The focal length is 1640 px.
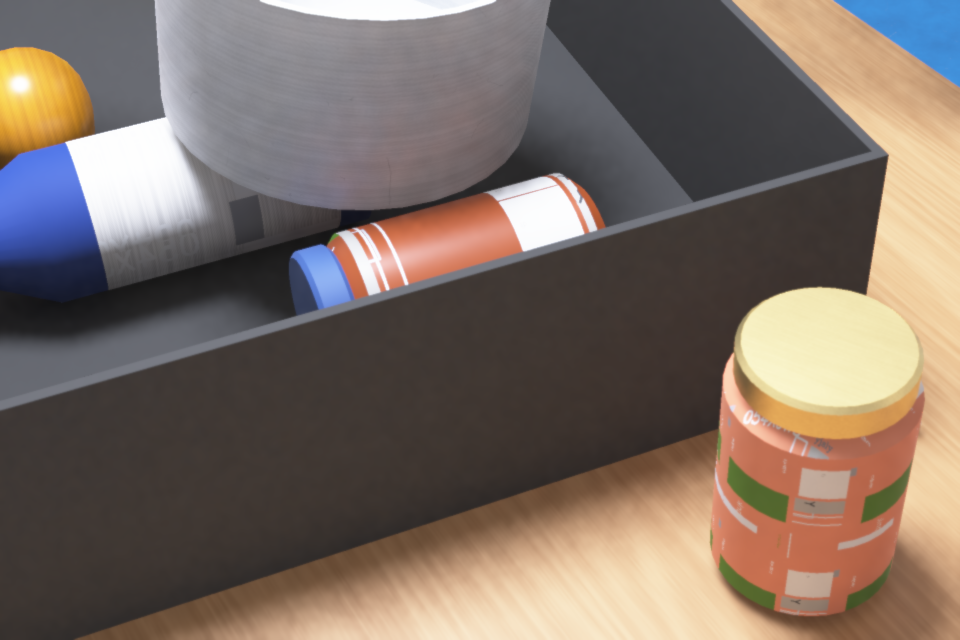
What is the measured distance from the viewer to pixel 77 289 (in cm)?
71.8

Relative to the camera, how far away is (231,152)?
676 millimetres

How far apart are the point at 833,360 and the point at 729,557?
95 millimetres

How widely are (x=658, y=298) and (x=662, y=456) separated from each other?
0.271ft

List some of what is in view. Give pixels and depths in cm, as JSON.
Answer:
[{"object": "jar", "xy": [815, 450], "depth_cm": 54.3}]

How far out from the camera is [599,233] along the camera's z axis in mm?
586

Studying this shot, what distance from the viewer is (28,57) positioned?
2.557 feet

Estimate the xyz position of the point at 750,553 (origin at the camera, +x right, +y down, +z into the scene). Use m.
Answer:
(0.097, 0.084, 0.589)

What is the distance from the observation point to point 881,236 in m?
0.767

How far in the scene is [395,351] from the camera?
22.84 inches

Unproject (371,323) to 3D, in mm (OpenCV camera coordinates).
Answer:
(-37, 1, 568)

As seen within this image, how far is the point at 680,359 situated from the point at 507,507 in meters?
0.090

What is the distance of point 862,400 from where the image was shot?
53.4 centimetres

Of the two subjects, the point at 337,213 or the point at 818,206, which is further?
the point at 337,213

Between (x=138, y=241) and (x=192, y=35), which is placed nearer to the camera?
(x=192, y=35)

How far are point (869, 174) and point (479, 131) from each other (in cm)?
16.1

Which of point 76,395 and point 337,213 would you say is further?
point 337,213

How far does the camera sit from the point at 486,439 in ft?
2.059
